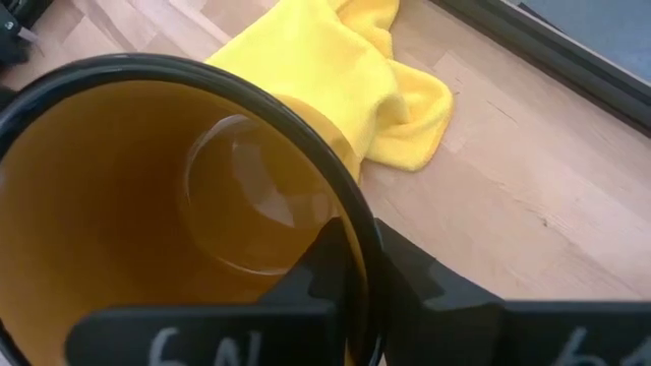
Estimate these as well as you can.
**Question:** Sliding the camera sideways to centre the amber mug at column 177, row 187, which way should it move, left or right?
**Answer:** Left

**Question:** Hit the amber mug at column 177, row 187 from its right side, as seen in the image: would it move toward the picture's middle?
**Answer:** No

